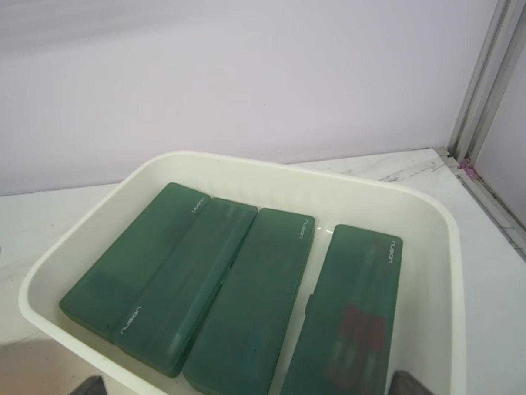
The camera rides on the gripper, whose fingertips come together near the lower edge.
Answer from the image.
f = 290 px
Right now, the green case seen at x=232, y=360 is 15.8cm from the gripper tips.
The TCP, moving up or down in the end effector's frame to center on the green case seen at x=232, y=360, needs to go 11.5cm down.
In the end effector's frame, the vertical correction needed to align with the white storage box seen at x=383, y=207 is 3.6cm down.
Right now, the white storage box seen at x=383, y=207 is 26.5cm from the gripper tips.
